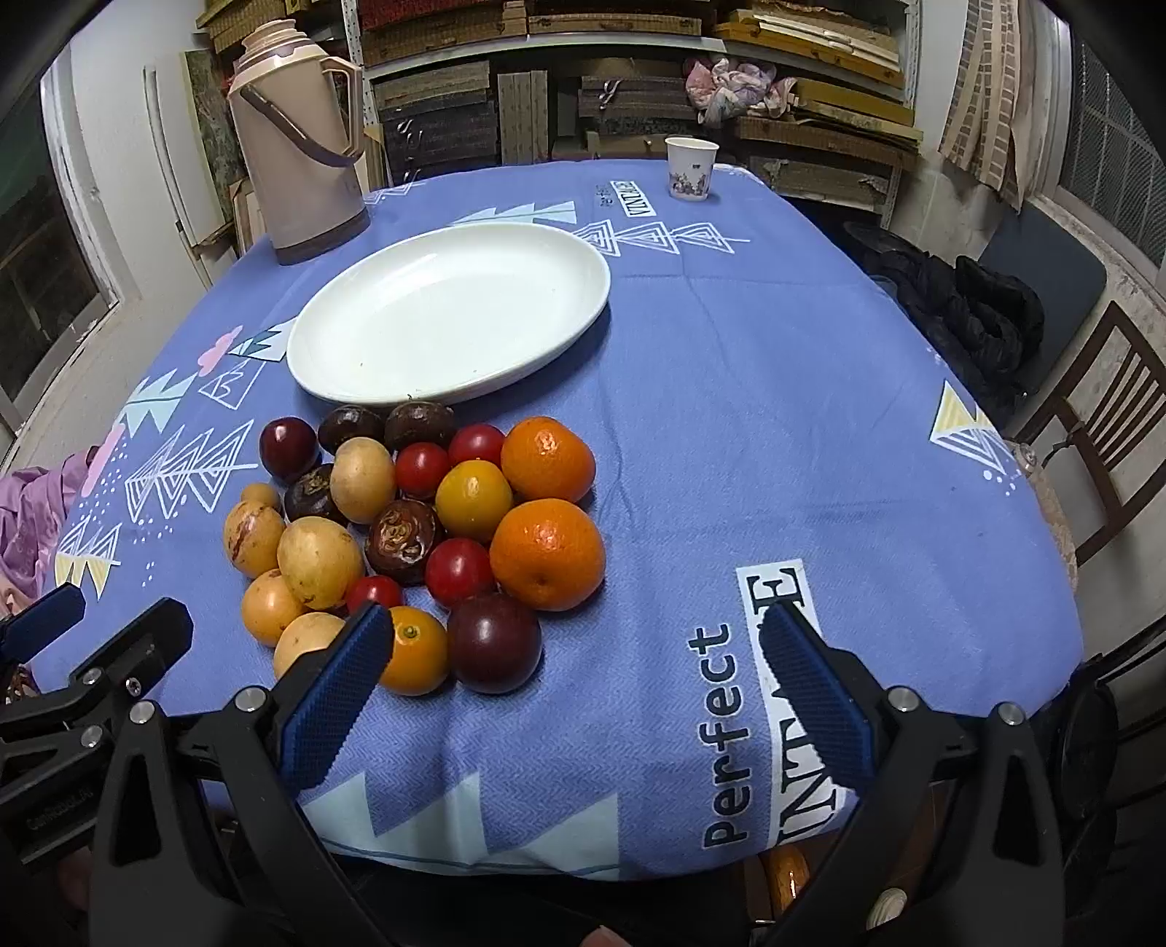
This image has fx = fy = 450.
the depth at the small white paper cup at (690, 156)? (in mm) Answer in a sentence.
The range from the camera to the small white paper cup at (690, 156) is 455 mm.
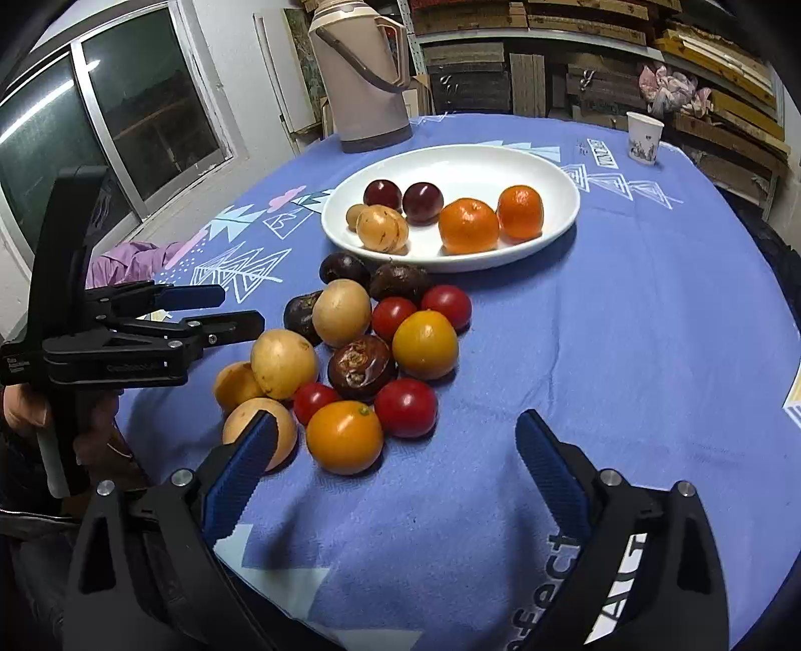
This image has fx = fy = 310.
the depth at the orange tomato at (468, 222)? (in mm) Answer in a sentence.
The range from the camera to the orange tomato at (468, 222) is 209 mm.
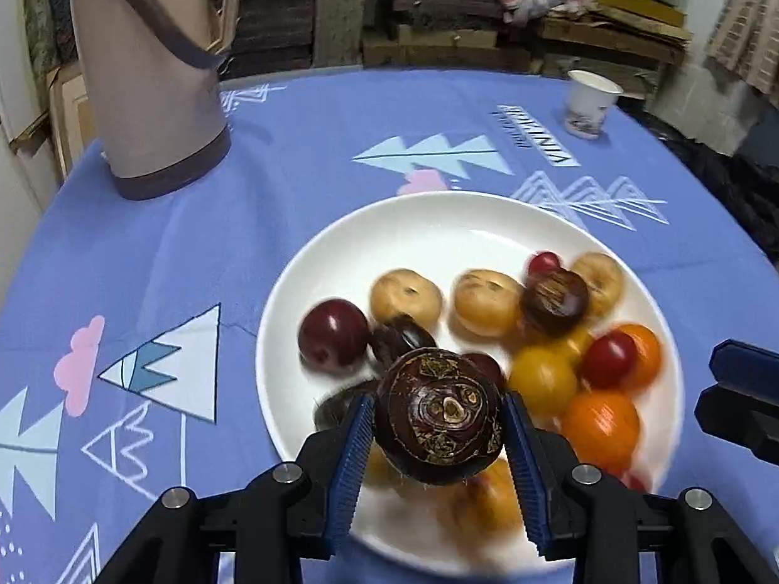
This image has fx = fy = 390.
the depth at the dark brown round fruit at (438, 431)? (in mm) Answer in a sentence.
The range from the camera to the dark brown round fruit at (438, 431) is 104 mm.
